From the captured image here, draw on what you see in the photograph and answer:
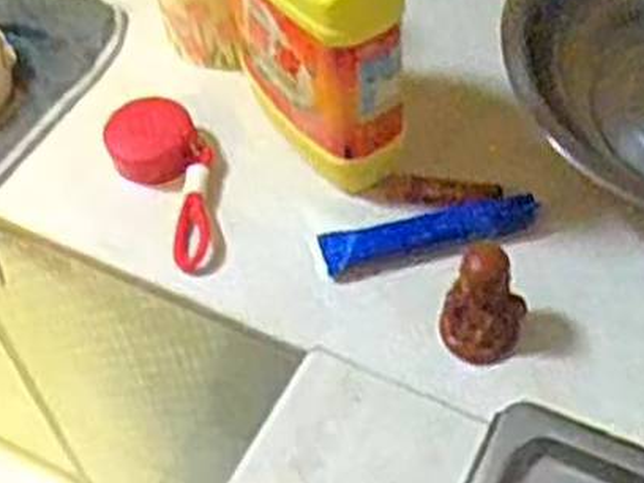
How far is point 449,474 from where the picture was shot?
0.622 m

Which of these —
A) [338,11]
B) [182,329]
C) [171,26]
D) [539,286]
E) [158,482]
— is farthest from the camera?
[158,482]

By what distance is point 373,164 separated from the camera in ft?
2.321

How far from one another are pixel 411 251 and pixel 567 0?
0.247 m

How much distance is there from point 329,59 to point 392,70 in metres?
0.040

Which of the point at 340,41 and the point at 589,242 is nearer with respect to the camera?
the point at 340,41

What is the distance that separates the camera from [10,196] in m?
0.754

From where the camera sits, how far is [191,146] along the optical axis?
2.437 feet

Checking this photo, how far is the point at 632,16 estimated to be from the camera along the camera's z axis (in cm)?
78.9

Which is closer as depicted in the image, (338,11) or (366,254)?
(338,11)

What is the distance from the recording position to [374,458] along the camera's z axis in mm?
633

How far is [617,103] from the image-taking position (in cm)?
79.4

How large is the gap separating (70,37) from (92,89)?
5.6 centimetres

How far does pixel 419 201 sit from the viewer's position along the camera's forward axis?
740 millimetres

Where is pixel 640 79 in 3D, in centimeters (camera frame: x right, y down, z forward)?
(23.9, -12.1, 78.9)

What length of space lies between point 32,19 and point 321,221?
0.926 ft

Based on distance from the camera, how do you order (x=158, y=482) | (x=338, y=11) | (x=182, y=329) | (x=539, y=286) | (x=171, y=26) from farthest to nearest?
1. (x=158, y=482)
2. (x=182, y=329)
3. (x=171, y=26)
4. (x=539, y=286)
5. (x=338, y=11)

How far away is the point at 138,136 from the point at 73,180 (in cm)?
5.3

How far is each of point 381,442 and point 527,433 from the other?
0.086m

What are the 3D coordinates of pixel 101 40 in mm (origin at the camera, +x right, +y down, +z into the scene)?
(-164, -150, 801)

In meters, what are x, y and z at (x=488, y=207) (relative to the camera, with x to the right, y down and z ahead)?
(0.109, -0.022, 0.700)

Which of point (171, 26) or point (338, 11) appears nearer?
point (338, 11)

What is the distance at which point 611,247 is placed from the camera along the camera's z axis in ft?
2.272
